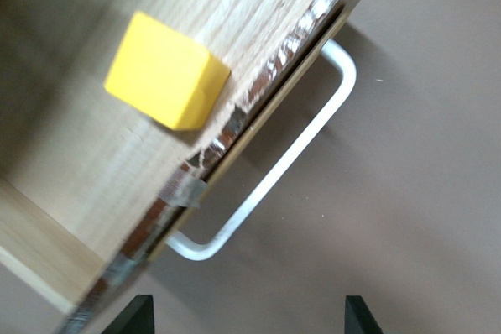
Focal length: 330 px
Along the camera's left-right direction, which way would the yellow block @ (164,75) have to move to get closer to the white handle @ (332,52): left or right?
Answer: right
To increase the gap between the yellow block @ (164,75) and the white handle @ (332,52) by moving only the yellow block @ (164,75), do I sweep it right or left in the image?
Answer: left
